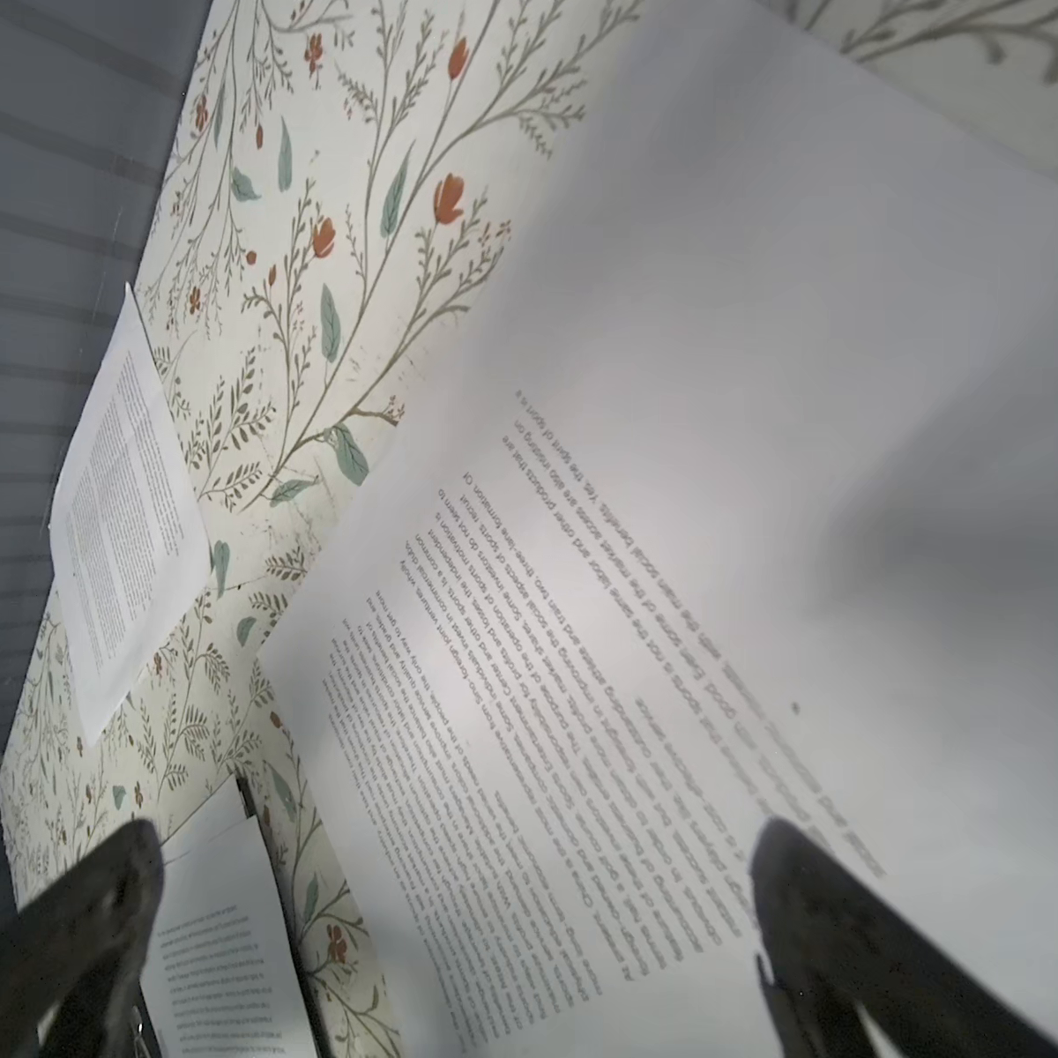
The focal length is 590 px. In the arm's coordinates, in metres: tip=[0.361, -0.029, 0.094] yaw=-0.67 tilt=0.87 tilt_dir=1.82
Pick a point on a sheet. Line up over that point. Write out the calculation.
Sheet: pixel (845, 516)
Spot straight below the gripper: (674, 724)
Error right in the image ≈ 0.040 m
Error up in the image ≈ 0.051 m
Image right, in the arm's axes = (cos(yaw), sin(yaw)) = (cos(-0.67), sin(-0.67)) = (0.784, -0.621)
Image up, in the arm's axes = (-sin(yaw), cos(yaw)) = (0.621, 0.784)
Move = error right × image right + error up × image up = 0.040 × (0.784, -0.621) + 0.051 × (0.621, 0.784) = (0.063, 0.015) m
Target = tip + move = (0.361, -0.029) + (0.063, 0.015) = (0.424, -0.014) m
Length of the move = √(0.063² + 0.015²) = 0.065 m
Already lined up (within 0.02 m)? 0.065 ≥ 0.02, so no
